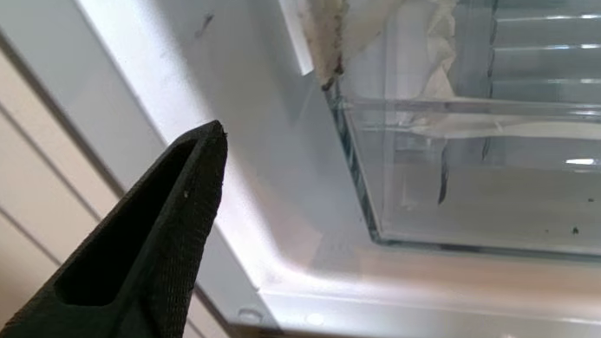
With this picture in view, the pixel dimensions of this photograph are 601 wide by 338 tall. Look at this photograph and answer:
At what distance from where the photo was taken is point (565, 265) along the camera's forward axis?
0.651ft

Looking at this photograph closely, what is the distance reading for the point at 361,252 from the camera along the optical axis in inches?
8.59

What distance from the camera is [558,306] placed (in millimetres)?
196

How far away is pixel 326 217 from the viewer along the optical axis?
0.696ft

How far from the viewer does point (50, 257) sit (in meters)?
0.289

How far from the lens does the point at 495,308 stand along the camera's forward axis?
0.203 metres

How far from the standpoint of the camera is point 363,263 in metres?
0.215

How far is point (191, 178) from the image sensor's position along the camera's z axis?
10.0cm

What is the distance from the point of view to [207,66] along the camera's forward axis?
154mm
